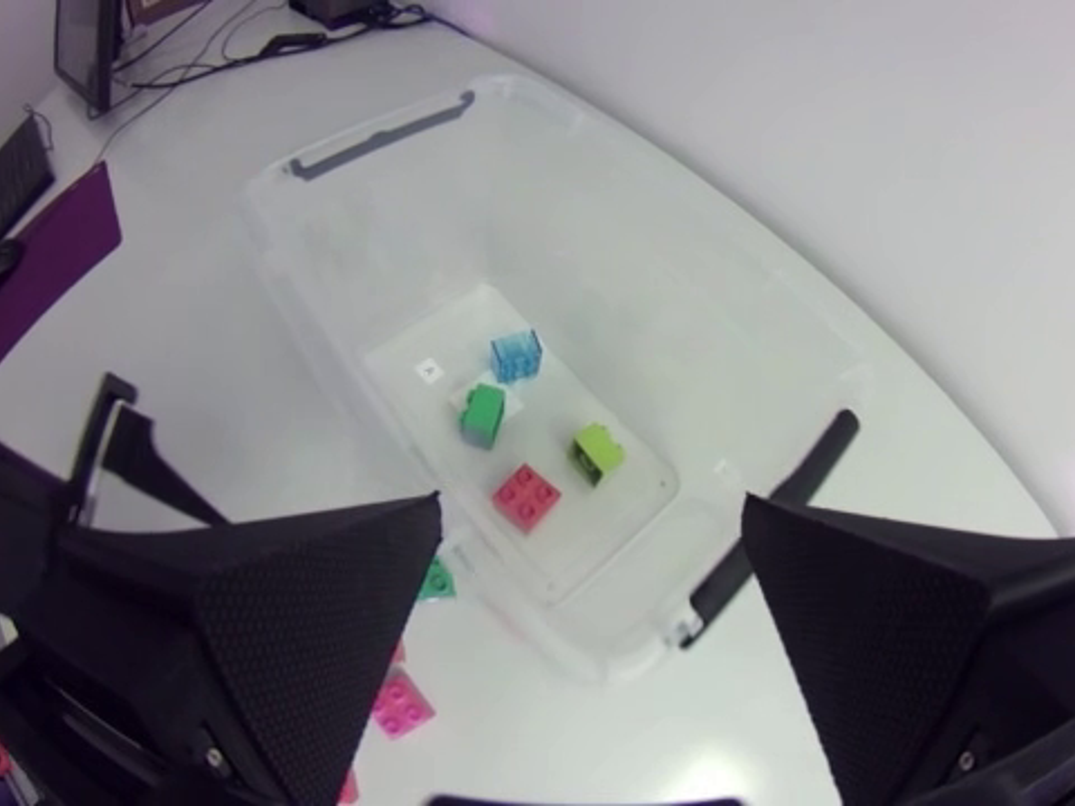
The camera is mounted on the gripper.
The red brick at column 525, row 493 measures 33 millimetres across.
The depth at the container at column 576, row 180 is 283 millimetres.
From where the picture was taken, the black latch handle at column 816, row 460 is about 174 millimetres away.
